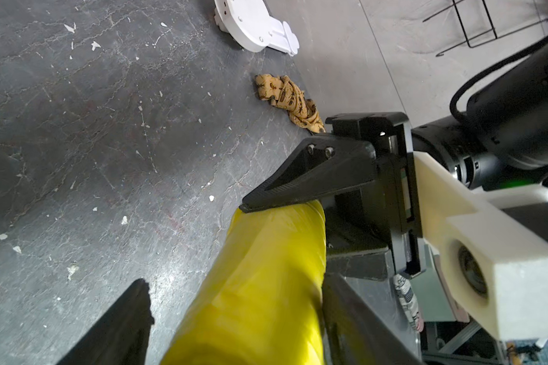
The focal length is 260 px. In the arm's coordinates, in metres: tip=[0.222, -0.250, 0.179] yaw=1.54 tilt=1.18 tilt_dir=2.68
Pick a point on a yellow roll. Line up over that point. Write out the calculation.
Yellow roll: at (247, 339)
Where the gripper would land: (238, 294)
Error right in the picture ~ -0.017 m, ignoring height (the point only appears right of the landing spot because of the viewpoint)
Error up in the picture ~ -0.011 m
Picture right, in the arm's axes = (cos(yaw), sin(yaw)) = (cos(1.54), sin(1.54)) = (0.031, 1.000)
Picture up, in the arm's axes = (-sin(yaw), cos(yaw)) = (-1.000, 0.031)
Move = error right * picture right + error up * picture up = -0.017 * (0.031, 1.000) + (-0.011) * (-1.000, 0.031) = (0.010, -0.017) m
Goal = tip + move = (0.222, -0.250) + (0.010, -0.017) = (0.232, -0.267) m
Distance to move = sqrt(0.010**2 + (-0.017)**2) = 0.01972 m
Lined up to begin with (within 0.02 m)? 0.01972 < 0.02, so yes
